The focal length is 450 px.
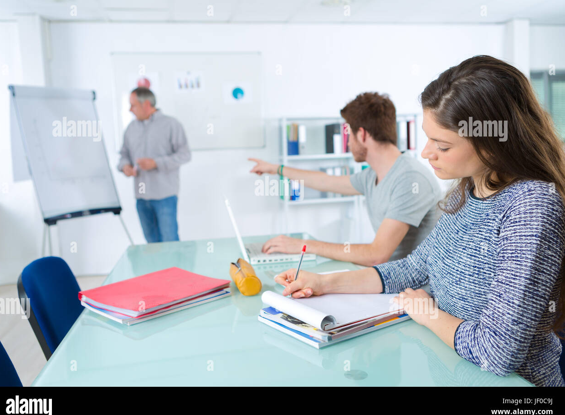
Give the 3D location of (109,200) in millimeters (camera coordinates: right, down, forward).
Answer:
(-1377, -56, 3533)

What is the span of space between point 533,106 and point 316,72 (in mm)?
3754

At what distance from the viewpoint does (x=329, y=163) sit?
15.3 feet

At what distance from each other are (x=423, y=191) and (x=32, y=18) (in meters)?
3.80

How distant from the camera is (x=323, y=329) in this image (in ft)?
3.27

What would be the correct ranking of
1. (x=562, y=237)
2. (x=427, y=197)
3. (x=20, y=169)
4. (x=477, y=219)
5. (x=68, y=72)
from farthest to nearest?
(x=68, y=72) > (x=20, y=169) > (x=427, y=197) > (x=477, y=219) > (x=562, y=237)

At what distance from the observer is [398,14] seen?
430 cm

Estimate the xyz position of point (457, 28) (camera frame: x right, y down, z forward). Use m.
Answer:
(1.86, -1.91, 4.78)

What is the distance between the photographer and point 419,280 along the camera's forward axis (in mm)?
1348

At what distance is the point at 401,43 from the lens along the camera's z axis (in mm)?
4690

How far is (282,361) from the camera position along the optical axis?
0.92m

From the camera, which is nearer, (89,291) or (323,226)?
(89,291)

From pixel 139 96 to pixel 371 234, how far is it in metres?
2.65

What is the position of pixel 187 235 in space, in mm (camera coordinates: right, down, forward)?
(-961, 287, 4480)

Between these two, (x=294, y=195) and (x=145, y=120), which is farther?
(x=294, y=195)

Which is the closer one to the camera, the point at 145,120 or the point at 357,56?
the point at 145,120

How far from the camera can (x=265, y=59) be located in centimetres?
443

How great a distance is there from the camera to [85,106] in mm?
3552

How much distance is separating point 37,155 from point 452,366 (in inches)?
121

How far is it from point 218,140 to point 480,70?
362 cm

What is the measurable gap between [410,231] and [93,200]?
2491 mm

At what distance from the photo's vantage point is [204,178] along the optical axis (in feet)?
14.6

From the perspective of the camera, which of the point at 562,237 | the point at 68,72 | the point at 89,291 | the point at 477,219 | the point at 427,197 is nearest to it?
the point at 562,237
